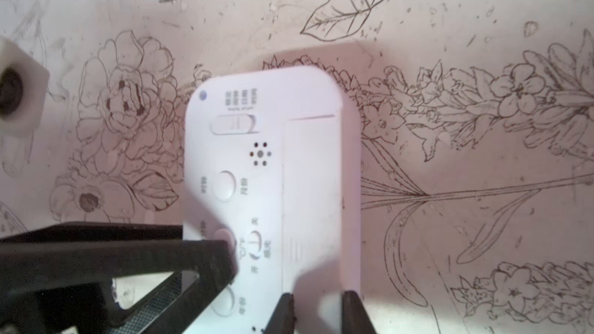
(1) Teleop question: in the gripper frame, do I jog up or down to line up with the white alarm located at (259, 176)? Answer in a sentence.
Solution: To aim directly at the white alarm located at (259, 176), the end effector must shift, in its own frame, up.
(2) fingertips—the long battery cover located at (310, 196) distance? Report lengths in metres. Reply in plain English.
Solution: Straight-line range from the fingertips to the long battery cover located at (310, 196): 0.039 metres.
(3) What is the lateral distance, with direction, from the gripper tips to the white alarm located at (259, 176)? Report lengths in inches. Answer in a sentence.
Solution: The left/right gap between the gripper fingers and the white alarm located at (259, 176) measures 1.0 inches left.
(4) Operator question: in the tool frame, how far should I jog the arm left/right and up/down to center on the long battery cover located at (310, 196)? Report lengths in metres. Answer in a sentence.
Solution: In the tool frame, pointing the fingers straight at the long battery cover located at (310, 196) calls for a shift of 0.003 metres left and 0.035 metres up.
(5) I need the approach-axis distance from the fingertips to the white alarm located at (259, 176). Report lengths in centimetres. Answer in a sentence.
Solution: The remaining forward travel before the fingers are even with the white alarm located at (259, 176) is 2.8 centimetres.
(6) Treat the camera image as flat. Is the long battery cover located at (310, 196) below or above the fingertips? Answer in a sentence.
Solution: In the camera image, the long battery cover located at (310, 196) is above the fingertips.
